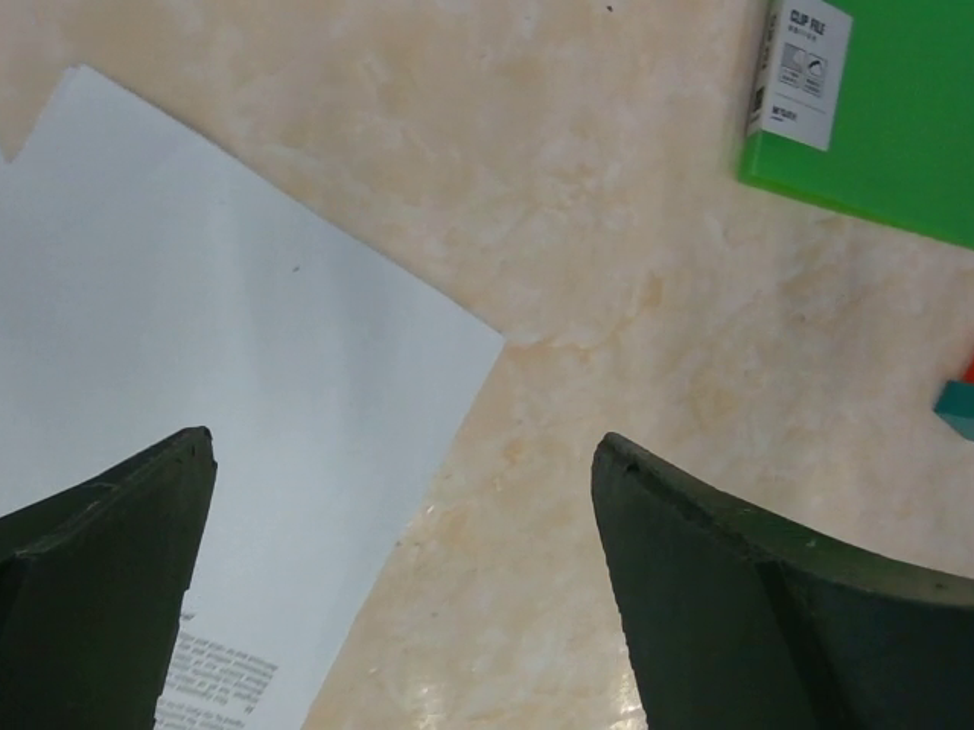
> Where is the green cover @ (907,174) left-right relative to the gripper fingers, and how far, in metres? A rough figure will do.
Something like 0.31 m to the right.
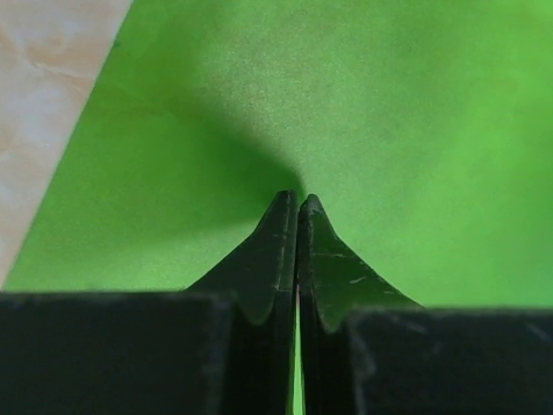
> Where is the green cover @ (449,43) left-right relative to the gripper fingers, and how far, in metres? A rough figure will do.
Something like 0.05 m to the right.
